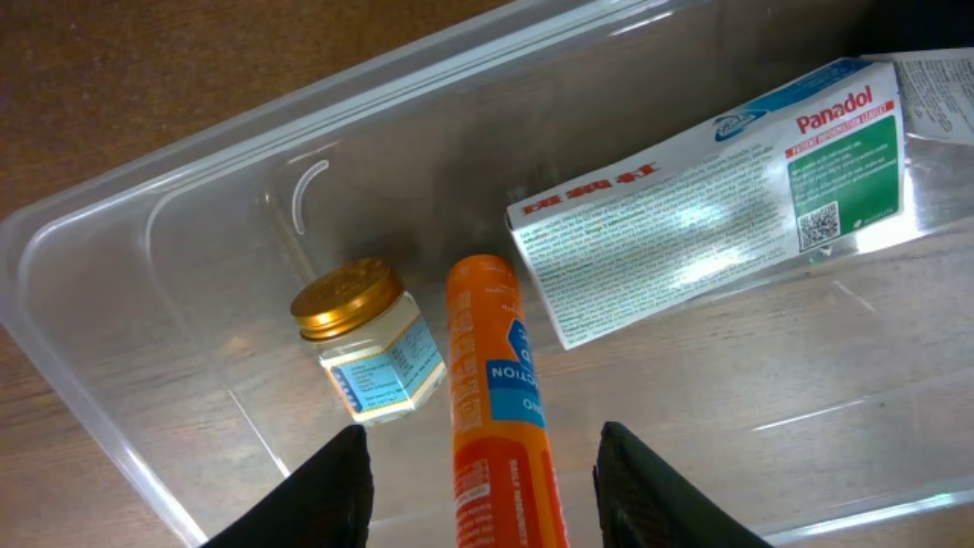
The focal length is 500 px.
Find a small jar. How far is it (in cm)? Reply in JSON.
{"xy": [353, 311], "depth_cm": 16.1}
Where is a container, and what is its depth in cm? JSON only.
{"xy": [793, 385], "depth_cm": 22.3}
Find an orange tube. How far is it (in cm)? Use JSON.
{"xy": [478, 289], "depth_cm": 16.9}
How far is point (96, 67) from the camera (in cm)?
17.2
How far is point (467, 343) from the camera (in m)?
0.16
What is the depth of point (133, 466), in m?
0.24
